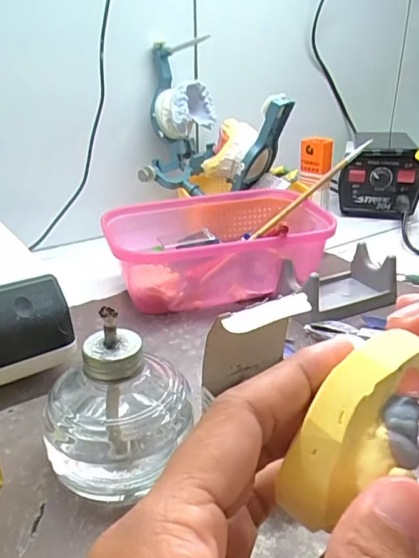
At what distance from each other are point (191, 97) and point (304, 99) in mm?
296

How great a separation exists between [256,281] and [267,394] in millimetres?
308

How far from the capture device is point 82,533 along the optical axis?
8.31 inches

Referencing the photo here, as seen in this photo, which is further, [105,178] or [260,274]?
[105,178]

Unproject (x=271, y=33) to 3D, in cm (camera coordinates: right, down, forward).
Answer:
(8.1, -31.8, 62.2)

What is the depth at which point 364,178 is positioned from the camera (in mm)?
619

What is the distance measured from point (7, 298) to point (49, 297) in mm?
24

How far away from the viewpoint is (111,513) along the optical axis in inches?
8.69

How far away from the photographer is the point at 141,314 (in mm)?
395

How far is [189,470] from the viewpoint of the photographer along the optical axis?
0.350 feet

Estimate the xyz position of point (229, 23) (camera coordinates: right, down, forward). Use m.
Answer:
(0.027, -0.353, 0.665)

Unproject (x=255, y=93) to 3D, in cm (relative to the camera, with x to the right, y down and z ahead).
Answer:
(8.0, -32.1, 83.0)

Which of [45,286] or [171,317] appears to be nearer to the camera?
[45,286]

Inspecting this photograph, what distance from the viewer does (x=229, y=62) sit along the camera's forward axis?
0.787 m

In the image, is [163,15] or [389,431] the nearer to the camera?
[389,431]

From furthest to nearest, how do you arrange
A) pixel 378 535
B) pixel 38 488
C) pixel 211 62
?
pixel 211 62, pixel 38 488, pixel 378 535

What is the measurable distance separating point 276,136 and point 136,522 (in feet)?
1.495

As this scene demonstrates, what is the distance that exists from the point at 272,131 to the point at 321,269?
151 mm

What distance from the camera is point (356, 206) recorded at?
0.637 meters

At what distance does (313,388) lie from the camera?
13.1 cm

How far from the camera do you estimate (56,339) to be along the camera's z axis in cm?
29.8

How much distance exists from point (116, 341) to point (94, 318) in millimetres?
173

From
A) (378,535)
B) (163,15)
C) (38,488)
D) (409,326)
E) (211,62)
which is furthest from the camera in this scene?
(211,62)
